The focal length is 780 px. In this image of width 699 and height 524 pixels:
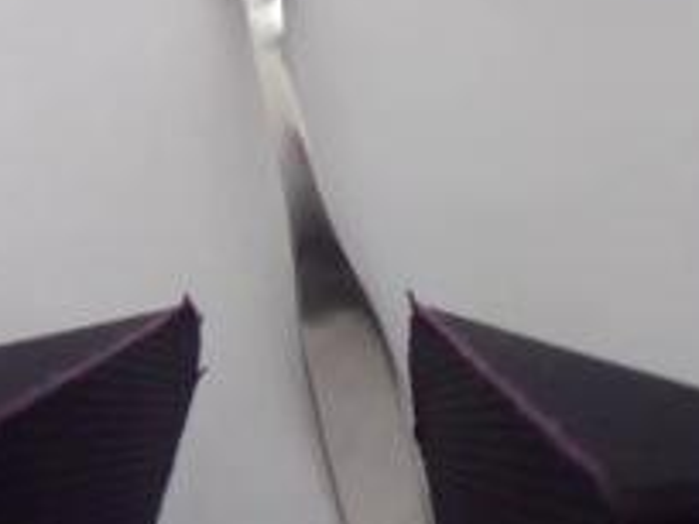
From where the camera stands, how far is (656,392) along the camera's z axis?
6.4 centimetres

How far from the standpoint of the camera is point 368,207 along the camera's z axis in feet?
0.51

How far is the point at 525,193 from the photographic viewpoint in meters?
0.15

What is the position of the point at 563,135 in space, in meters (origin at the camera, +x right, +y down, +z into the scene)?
(0.043, -0.025, 0.151)

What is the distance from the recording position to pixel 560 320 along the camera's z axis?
0.15 meters

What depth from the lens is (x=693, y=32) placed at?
0.15 metres

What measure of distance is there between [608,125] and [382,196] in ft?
0.16

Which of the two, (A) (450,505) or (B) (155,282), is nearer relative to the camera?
(A) (450,505)

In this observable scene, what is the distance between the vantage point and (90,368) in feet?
0.24

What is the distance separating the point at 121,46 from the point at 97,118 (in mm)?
17

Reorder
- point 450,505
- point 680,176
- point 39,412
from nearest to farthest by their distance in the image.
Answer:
point 39,412 → point 450,505 → point 680,176

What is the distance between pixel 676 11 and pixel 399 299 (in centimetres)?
8.3

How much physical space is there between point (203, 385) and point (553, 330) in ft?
0.24

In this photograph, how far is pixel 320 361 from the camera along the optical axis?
15.9cm

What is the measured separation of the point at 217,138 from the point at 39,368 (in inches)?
3.83

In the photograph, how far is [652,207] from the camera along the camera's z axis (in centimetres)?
14.9

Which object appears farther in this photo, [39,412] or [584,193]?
[584,193]

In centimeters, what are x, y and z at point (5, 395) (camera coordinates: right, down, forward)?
(-2.8, 1.2, 5.9)

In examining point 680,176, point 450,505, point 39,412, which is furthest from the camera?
point 680,176

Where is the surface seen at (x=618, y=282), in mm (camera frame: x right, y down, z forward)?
(54, 5, 150)

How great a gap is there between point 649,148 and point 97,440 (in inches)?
4.72

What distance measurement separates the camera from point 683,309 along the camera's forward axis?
148 millimetres
